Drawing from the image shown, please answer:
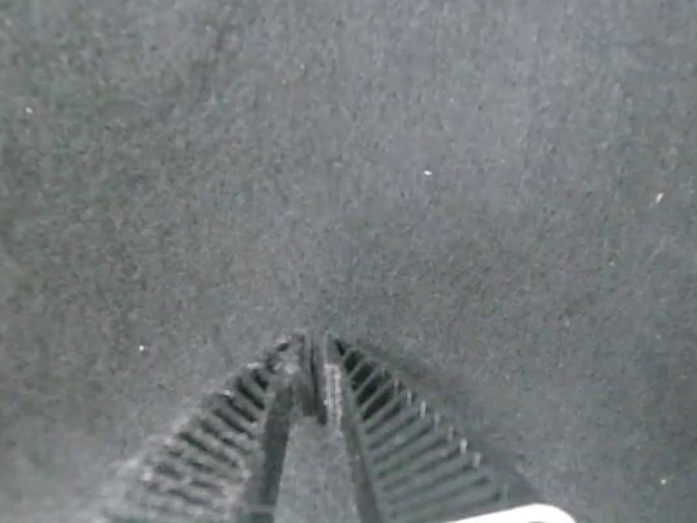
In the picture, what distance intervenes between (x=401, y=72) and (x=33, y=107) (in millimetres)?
73

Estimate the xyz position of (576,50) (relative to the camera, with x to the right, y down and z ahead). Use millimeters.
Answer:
(45, -42, 118)

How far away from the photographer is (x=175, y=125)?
0.393 ft

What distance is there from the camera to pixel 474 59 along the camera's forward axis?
0.12 metres

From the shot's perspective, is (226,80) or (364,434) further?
(226,80)

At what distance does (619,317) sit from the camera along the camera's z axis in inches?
5.03

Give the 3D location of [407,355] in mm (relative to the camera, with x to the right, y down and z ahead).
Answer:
(13, 21, 129)

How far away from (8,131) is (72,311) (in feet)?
0.12

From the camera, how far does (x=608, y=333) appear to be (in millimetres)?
128

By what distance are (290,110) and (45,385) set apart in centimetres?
7.9

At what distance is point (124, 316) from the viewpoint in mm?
126

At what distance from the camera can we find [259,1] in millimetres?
116

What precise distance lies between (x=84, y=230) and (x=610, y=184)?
4.29 inches

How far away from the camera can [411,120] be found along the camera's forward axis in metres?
0.12

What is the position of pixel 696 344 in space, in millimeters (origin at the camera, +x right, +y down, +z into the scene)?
(76, 18, 129)

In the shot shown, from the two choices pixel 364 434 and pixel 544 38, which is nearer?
pixel 364 434

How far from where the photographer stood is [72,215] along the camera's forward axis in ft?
0.40

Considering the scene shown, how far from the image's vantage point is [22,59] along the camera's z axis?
11.8 cm

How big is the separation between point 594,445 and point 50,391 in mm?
120

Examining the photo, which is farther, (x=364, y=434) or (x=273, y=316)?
(x=273, y=316)

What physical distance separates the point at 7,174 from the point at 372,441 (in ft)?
0.30
